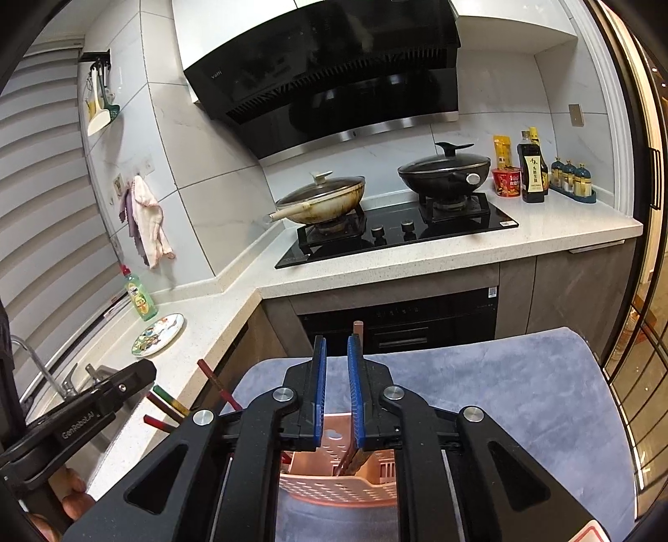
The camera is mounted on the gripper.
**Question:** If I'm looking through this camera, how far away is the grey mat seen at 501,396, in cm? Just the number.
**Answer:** 29.0

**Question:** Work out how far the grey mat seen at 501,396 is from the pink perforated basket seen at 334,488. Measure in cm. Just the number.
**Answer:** 26.5

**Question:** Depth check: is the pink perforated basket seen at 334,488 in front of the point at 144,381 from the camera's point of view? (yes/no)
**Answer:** no

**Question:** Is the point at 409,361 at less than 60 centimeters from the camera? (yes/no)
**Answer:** yes

